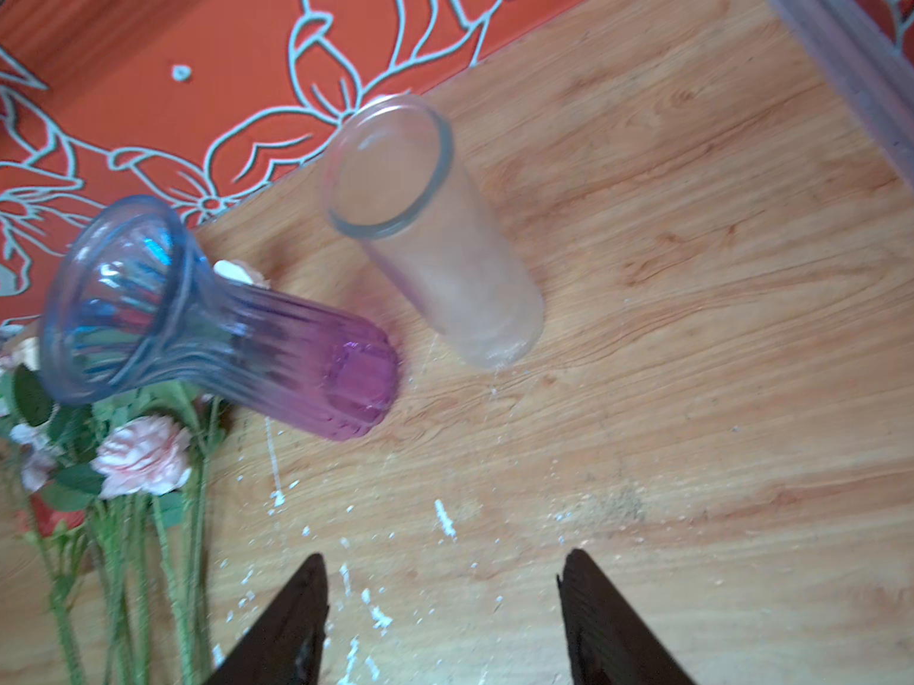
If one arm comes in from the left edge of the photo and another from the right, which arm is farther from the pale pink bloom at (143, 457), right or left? Right
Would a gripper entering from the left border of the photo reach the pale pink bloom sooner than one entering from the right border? Yes
